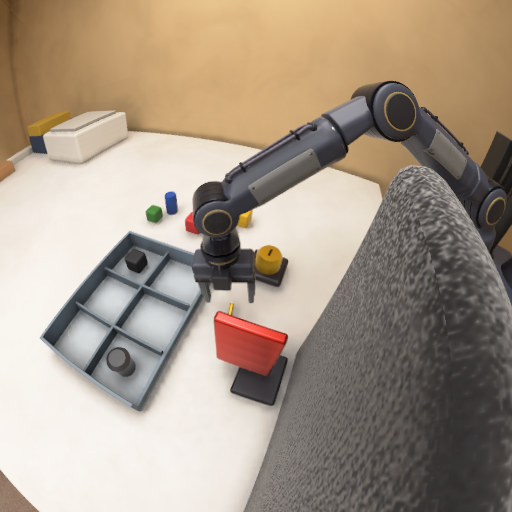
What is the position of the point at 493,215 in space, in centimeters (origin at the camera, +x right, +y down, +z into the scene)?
(50.6, -8.6, 34.6)

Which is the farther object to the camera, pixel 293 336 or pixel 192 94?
pixel 192 94

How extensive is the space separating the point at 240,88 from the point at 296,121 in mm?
341

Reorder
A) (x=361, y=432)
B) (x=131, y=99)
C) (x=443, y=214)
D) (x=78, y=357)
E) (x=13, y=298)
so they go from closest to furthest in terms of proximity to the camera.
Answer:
(x=361, y=432) < (x=443, y=214) < (x=78, y=357) < (x=13, y=298) < (x=131, y=99)

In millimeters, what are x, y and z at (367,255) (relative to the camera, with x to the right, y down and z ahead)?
(113, -1, 232)

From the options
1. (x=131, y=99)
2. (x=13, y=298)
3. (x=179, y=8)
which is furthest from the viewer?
(x=131, y=99)

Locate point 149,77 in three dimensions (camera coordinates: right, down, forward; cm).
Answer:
(-64.3, -107.8, 111.7)

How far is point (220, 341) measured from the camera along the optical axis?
0.37 m

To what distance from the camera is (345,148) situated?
30.4cm

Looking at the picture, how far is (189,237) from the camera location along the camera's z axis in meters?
0.72

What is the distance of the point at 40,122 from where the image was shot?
1.04 meters

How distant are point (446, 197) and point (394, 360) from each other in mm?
126

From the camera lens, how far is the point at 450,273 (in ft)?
0.33

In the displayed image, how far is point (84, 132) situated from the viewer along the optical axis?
37.06 inches

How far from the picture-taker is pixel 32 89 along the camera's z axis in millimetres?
1286

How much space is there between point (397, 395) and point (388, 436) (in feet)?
0.07

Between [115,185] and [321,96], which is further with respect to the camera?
[321,96]

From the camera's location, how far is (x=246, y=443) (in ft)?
1.18

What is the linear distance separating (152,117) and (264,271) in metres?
1.34

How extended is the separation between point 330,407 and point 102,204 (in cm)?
94.8

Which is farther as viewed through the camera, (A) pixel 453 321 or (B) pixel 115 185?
(B) pixel 115 185

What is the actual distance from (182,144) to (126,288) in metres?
0.97

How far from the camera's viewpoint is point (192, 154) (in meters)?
1.13
